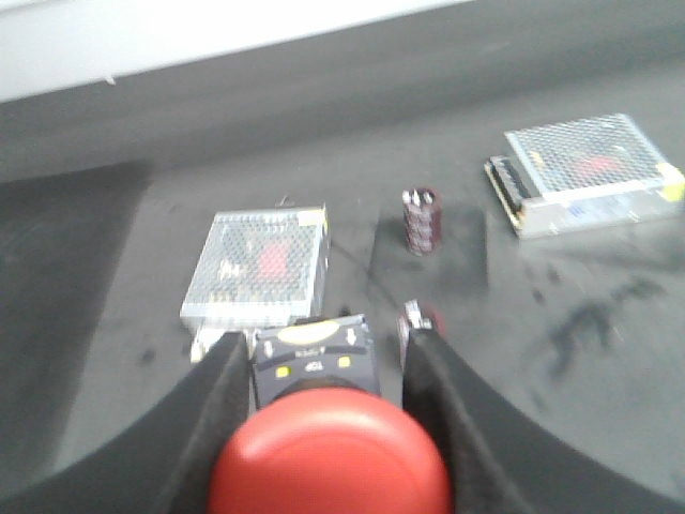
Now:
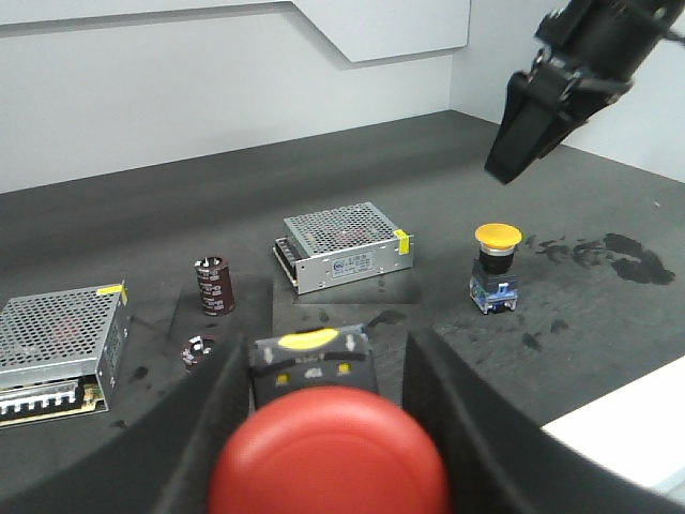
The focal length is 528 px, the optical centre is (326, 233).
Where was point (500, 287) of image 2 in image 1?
out of view
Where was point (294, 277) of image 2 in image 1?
[517, 217]
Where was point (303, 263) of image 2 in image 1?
[534, 206]
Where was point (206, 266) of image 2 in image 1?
[416, 203]
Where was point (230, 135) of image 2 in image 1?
out of view
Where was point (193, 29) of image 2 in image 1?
out of view
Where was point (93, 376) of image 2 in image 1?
hidden
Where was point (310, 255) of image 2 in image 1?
[542, 192]
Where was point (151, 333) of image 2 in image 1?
[351, 266]
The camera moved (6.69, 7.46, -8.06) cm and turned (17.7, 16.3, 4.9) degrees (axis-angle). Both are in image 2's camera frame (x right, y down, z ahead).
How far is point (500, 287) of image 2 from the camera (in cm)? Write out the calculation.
In image 1: out of view, so can't triangulate
Depth by eye ≈ 47.5 cm
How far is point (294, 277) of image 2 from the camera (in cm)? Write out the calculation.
In image 1: (517, 217)
Lens distortion: small
With the camera's turn undone = (517, 217) rotated by (-17.7, -16.3, -4.9) degrees = (367, 371)
Disparity in y = 371 - 277 = 94 px
Pixels from centre = 371 - 233 = 138 px
Depth = (focal length · move down - pixels from centre · move ahead) / disparity = (528 · 7.46 - 138 · (-8.06)) / 94 = (3938.88 - (-1112.28)) / 94 = 5051.16 / 94 = 53.7 cm
